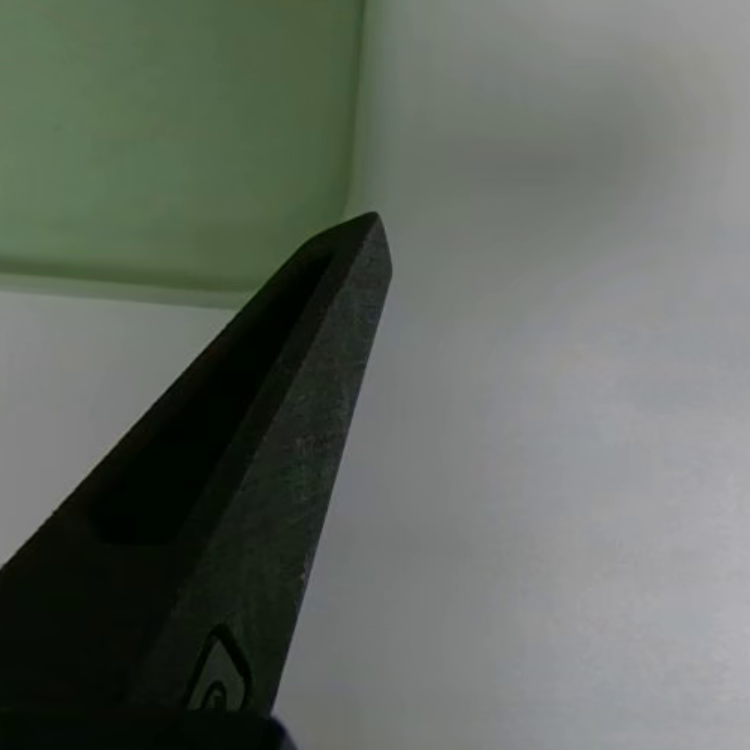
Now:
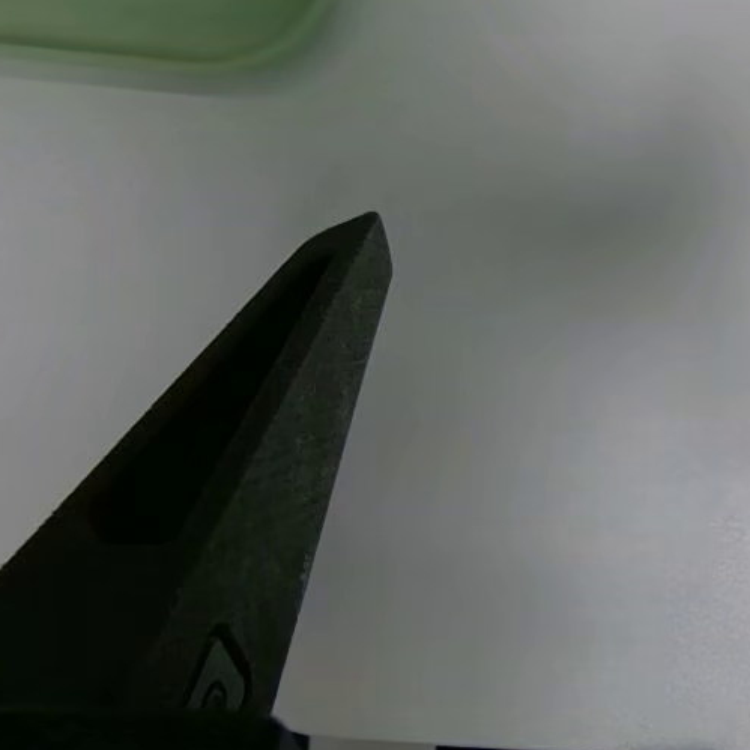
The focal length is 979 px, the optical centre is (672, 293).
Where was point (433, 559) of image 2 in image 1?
[440, 723]
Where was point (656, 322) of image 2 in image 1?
[641, 508]
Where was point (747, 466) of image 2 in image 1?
[723, 635]
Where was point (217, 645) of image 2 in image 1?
on the gripper
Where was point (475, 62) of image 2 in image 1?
[479, 275]
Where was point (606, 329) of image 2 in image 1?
[596, 515]
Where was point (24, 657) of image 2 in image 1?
on the gripper
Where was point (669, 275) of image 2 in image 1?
[653, 466]
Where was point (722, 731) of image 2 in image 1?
out of view
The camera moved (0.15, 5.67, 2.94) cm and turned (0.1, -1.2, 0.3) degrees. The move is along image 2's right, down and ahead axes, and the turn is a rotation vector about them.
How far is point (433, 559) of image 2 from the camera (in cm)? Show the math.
Same point in image 1: (440, 723)
Lens distortion: small
Without the rotation = (440, 723) rotated by (-0.1, 1.2, -0.3) degrees = (464, 724)
Disparity in y = 724 - 559 = 165 px
Pixels from centre = 724 - 293 = 431 px
Depth = (focal length * move down - pixels from centre * move ahead) / disparity = (979 * 5.67 - 431 * 2.94) / 165 = (5550.93 - 1267.14) / 165 = 4283.79 / 165 = 26.0 cm
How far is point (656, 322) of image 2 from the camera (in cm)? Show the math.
Same point in image 1: (641, 508)
Lens distortion: small
Without the rotation = (641, 508) rotated by (-0.1, 1.2, -0.3) degrees = (663, 510)
Disparity in y = 510 - 322 = 188 px
Pixels from centre = 510 - 293 = 217 px
Depth = (focal length * move down - pixels from centre * move ahead) / disparity = (979 * 5.67 - 217 * 2.94) / 188 = (5550.93 - 637.98) / 188 = 4912.95 / 188 = 26.1 cm
